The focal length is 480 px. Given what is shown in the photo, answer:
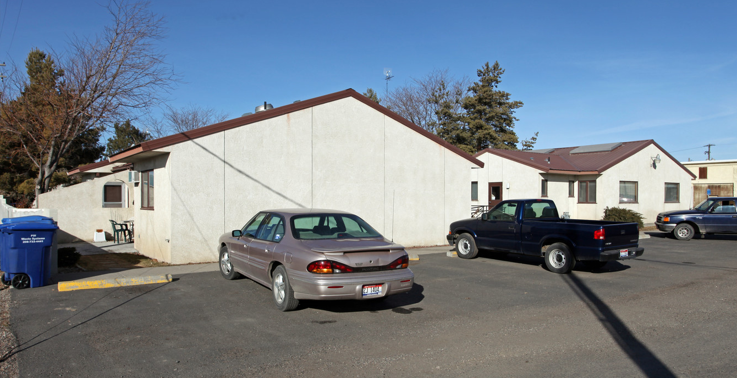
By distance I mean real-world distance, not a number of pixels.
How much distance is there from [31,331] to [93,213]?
41.3 ft

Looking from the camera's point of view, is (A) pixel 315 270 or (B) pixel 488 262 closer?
(A) pixel 315 270

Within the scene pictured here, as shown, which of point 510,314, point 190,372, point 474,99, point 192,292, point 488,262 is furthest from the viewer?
point 474,99

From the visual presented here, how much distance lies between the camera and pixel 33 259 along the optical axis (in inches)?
326

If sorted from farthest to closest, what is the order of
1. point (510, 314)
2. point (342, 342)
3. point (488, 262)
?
point (488, 262) → point (510, 314) → point (342, 342)

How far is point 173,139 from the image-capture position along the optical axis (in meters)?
11.2

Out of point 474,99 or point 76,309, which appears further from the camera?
point 474,99

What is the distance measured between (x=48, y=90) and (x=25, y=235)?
635 inches

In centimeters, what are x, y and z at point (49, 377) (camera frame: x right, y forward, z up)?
(-297, 453, -175)

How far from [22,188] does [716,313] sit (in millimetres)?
32794

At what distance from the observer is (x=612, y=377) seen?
15.0ft

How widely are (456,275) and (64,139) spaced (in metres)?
16.9

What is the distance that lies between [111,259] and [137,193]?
241 cm

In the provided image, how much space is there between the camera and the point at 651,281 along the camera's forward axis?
975 cm

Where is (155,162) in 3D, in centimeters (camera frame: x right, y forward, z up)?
(-545, 1240, 67)

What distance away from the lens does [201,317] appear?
670 cm

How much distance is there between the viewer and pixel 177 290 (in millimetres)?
8500

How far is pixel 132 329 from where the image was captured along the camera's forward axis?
240 inches

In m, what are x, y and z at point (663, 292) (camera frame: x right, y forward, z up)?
(5.33, 8.68, -1.86)

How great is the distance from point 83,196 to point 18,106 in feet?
24.1

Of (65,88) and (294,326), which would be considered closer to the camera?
(294,326)

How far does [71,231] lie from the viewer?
16774 mm

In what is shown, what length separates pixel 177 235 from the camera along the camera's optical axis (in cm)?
1143
